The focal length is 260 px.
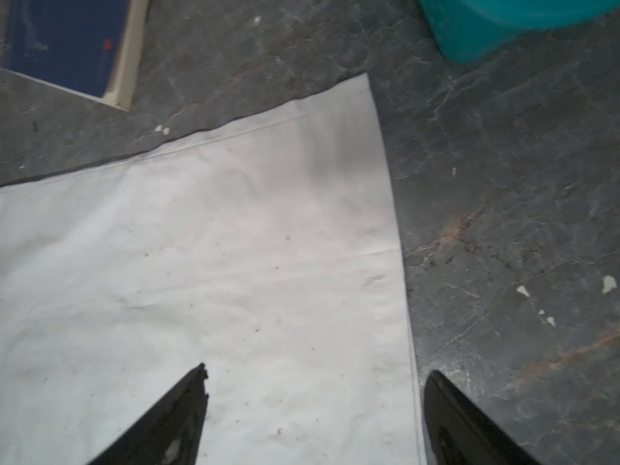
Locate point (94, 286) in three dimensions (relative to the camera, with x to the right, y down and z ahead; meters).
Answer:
(-0.192, 0.045, 0.239)

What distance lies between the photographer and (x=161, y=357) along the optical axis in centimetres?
22.8

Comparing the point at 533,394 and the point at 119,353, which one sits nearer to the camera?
the point at 533,394

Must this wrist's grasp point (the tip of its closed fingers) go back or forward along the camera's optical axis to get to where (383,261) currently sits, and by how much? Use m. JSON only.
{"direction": "forward", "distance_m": 0.090}

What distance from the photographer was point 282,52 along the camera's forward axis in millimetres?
192

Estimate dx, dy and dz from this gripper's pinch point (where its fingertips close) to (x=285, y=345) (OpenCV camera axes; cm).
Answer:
(-2.0, 3.2, 10.9)

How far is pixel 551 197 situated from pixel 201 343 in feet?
0.891

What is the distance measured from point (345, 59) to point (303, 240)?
0.407 ft

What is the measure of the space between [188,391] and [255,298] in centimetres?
12.7

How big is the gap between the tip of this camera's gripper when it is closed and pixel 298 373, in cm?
12.1

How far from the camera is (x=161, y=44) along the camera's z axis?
0.212 metres

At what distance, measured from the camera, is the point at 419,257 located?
18.0cm

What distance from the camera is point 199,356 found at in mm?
220

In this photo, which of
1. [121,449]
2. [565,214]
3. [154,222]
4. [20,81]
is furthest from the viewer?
[20,81]

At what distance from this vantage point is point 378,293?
186mm

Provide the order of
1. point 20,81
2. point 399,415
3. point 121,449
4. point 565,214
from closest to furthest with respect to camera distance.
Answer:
point 121,449 < point 565,214 < point 399,415 < point 20,81

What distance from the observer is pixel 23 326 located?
0.853 feet

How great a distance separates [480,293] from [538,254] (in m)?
0.042

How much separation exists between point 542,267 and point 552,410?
0.089m

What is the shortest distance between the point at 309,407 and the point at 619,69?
0.951 ft

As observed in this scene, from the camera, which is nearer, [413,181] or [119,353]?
[413,181]

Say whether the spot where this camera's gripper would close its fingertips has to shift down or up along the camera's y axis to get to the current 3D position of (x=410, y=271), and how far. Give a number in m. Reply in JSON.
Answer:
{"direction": "up", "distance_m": 0.025}

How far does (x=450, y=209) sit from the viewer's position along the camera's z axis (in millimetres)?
174

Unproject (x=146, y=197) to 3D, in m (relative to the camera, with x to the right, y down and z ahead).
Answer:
(-0.136, -0.028, 0.222)

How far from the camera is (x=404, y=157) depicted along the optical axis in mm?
178

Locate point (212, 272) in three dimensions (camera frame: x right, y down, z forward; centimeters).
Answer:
(-7.8, 3.1, 21.3)
